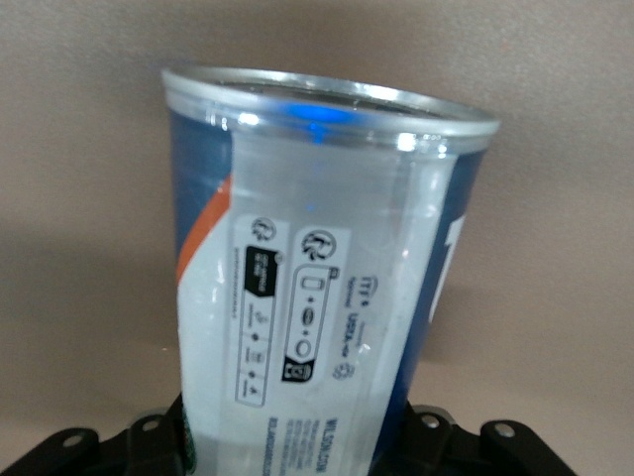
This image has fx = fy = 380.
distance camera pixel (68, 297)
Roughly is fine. 0.16 m
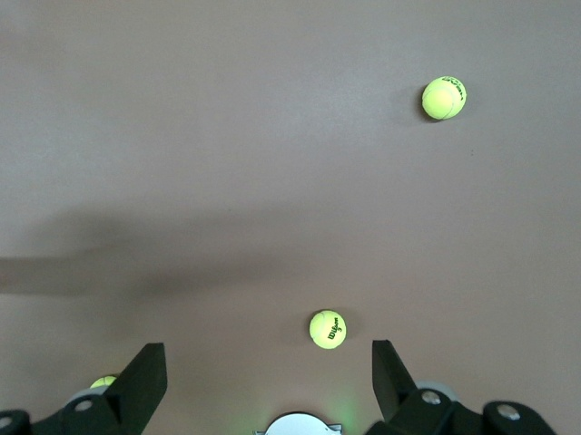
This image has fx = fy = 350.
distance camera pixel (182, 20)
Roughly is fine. 0.58 m
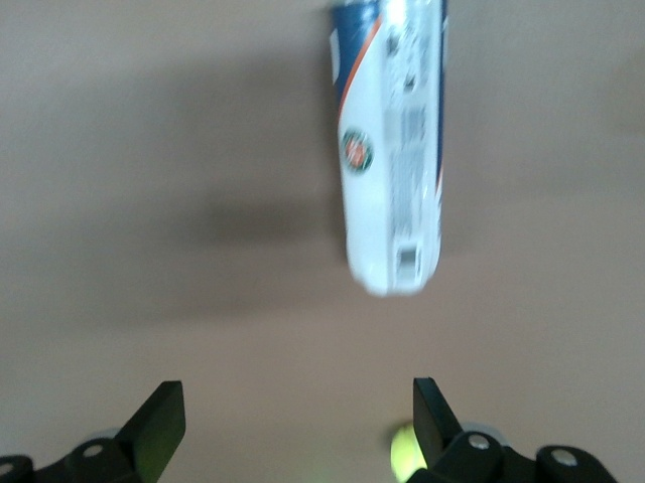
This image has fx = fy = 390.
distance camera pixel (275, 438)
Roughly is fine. 0.50 m
